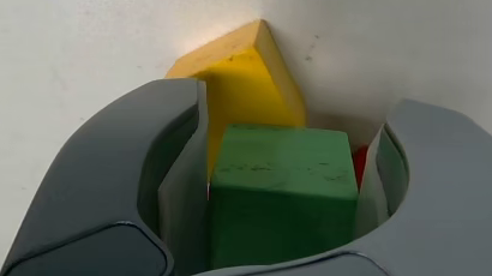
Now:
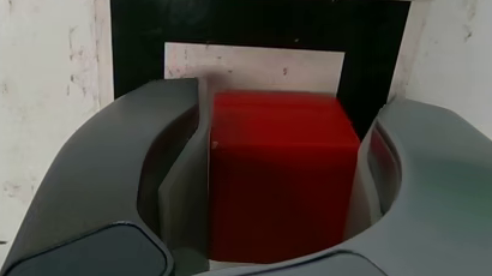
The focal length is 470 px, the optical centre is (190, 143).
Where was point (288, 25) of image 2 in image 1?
out of view
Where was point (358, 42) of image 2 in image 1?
out of view
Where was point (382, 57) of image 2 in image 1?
out of view
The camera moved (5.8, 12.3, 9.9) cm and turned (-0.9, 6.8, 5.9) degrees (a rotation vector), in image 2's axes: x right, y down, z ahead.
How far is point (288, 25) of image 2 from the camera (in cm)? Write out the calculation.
In image 1: out of view, so can't triangulate
Depth by eye ≈ 15.3 cm
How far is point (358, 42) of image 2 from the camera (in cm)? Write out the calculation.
In image 1: out of view, so can't triangulate
Depth by eye ≈ 15.4 cm
